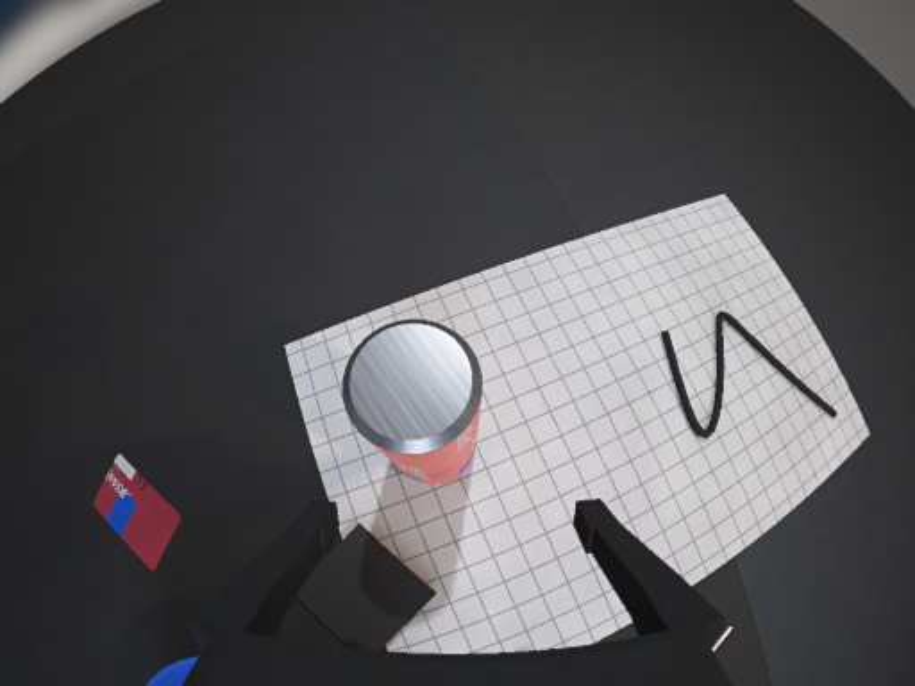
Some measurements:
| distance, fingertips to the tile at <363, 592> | 13.9 centimetres |
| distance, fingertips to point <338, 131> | 40.1 centimetres |
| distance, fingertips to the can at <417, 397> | 4.5 centimetres |
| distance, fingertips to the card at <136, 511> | 27.8 centimetres |
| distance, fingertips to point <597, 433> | 16.3 centimetres |
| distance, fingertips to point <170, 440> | 25.8 centimetres |
